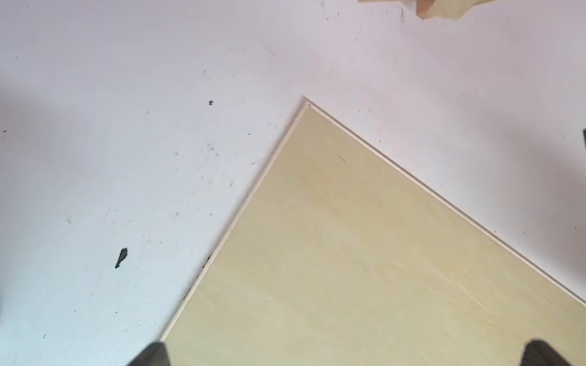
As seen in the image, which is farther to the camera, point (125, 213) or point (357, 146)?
point (357, 146)

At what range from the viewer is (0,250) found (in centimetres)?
30.4

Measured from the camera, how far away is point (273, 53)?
359 mm

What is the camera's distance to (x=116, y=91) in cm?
33.0

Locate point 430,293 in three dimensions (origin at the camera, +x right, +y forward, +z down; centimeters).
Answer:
(12.2, 34.8, 8.9)

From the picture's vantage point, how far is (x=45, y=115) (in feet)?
1.047

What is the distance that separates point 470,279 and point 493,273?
2.8cm

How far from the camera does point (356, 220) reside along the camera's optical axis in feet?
1.151

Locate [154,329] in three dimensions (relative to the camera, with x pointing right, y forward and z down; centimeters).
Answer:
(-9.6, 31.6, 9.6)

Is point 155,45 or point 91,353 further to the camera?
point 155,45

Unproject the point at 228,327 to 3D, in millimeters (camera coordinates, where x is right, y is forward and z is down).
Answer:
(-45, 323, 99)

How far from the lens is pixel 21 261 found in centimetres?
30.6

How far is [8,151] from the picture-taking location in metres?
0.312

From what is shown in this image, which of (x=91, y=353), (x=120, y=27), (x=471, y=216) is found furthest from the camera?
(x=471, y=216)

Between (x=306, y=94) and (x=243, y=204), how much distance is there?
0.107 meters

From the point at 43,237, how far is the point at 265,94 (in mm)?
187

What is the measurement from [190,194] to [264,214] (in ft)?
0.197

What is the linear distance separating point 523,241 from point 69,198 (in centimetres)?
40.2

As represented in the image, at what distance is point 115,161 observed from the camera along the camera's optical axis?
324 millimetres

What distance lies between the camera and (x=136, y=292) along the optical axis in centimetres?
31.6

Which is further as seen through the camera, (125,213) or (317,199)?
(317,199)

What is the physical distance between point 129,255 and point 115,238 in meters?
0.015

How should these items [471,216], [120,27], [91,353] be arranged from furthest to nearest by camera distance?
1. [471,216]
2. [120,27]
3. [91,353]
